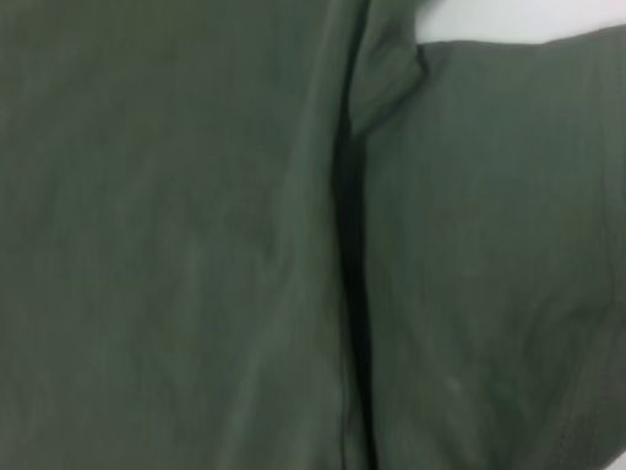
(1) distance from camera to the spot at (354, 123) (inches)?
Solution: 9.4 in
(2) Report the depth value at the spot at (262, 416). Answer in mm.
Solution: 235 mm
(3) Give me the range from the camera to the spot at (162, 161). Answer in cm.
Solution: 27.5 cm
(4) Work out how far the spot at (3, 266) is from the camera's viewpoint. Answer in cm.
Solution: 30.6 cm
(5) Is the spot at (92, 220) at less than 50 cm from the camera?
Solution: yes
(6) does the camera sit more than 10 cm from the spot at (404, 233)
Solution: yes
